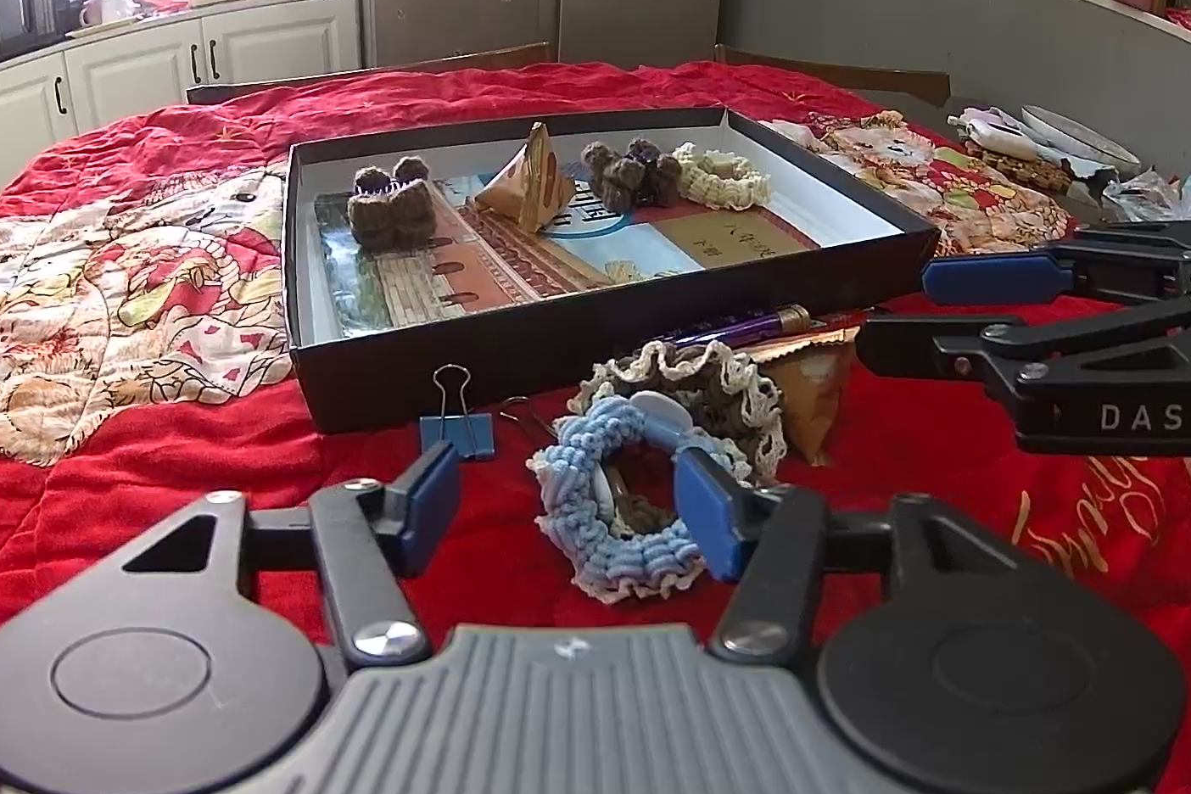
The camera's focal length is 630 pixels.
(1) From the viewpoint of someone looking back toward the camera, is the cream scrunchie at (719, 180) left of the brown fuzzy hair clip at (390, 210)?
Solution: Yes.
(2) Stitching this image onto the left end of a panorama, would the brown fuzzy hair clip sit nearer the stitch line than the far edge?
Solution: No.
